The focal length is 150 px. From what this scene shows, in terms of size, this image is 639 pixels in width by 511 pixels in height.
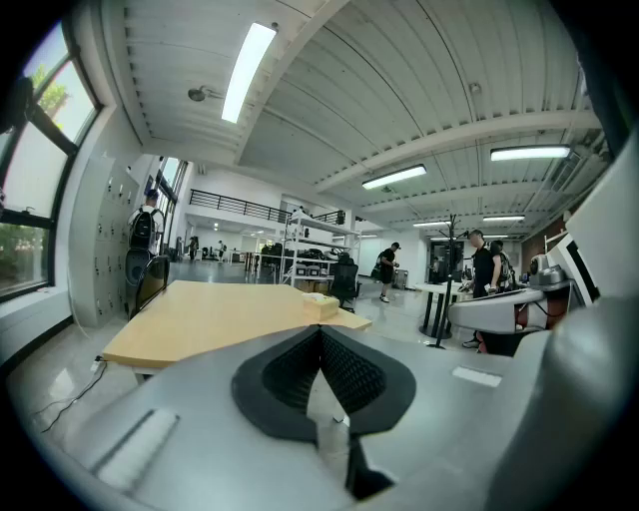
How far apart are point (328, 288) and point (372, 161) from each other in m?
2.47

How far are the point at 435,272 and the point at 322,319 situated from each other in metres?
6.69

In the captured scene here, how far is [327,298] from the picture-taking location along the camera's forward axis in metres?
0.76

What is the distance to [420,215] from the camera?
4626 millimetres

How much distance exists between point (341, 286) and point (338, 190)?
250.2 cm

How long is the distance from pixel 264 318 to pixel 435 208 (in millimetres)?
5365

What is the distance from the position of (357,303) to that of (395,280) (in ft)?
9.93

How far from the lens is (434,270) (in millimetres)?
5344

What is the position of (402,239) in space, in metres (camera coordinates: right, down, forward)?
(3.272, -0.590, 5.498)

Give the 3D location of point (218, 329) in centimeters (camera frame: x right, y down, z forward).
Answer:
(-37.4, 28.0, 45.9)

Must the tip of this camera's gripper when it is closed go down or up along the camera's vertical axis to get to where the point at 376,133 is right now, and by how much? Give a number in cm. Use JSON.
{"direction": "up", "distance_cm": 179.2}

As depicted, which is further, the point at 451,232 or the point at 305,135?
the point at 305,135

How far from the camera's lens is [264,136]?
1955mm

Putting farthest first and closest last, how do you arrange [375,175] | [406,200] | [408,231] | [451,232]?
1. [408,231]
2. [406,200]
3. [375,175]
4. [451,232]

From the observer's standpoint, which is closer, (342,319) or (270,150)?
(342,319)

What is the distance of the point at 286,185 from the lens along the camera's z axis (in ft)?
10.43

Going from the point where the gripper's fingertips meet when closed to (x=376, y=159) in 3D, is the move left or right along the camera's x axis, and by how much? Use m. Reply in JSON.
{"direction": "right", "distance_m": 0.959}

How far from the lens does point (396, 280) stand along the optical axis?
18.661 ft

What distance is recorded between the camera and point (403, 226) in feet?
17.11

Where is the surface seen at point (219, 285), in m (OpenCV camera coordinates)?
(-0.791, 0.252, 1.045)

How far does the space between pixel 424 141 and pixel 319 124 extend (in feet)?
5.01

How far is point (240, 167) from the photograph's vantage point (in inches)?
98.29

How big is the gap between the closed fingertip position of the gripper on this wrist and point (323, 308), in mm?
617

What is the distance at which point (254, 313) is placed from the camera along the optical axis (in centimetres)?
67.2

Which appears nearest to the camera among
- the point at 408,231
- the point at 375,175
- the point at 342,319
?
the point at 342,319

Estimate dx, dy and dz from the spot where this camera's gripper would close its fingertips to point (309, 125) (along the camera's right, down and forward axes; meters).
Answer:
(-0.160, -1.864, 1.626)

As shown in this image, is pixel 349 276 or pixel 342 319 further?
pixel 349 276
